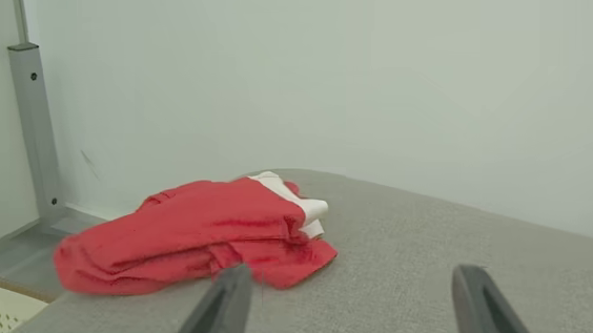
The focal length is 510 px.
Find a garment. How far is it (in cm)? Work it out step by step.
Position in the image: (207, 225)
Endpoints: (67, 238), (322, 228)
Size in the image = sqrt((322 - 67)**2 + (238 - 228)**2) = 255 px
Physical size ~ 19.0 cm
Distance from the camera = focal length * physical size / size in the image = 510 * 19.0 / 255 = 38.0 cm
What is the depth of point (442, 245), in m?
0.439
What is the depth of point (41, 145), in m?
0.851
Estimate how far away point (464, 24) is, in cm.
62.2
